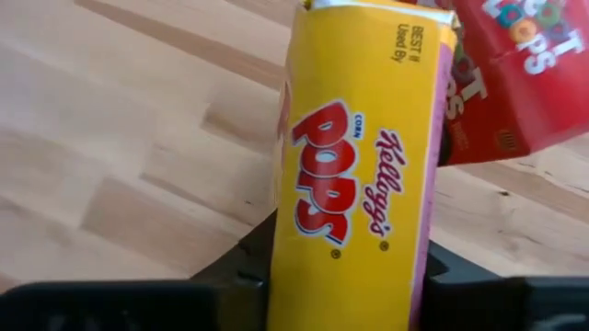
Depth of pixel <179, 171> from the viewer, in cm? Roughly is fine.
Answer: Approximately 20 cm
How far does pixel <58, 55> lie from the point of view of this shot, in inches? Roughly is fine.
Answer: Approximately 8 in
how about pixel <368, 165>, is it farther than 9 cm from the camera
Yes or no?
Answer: No
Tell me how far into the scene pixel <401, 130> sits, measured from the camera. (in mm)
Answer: Approximately 62 mm
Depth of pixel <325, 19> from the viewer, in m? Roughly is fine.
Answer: Approximately 0.06 m
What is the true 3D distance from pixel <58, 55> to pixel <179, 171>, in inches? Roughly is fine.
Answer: Approximately 5 in
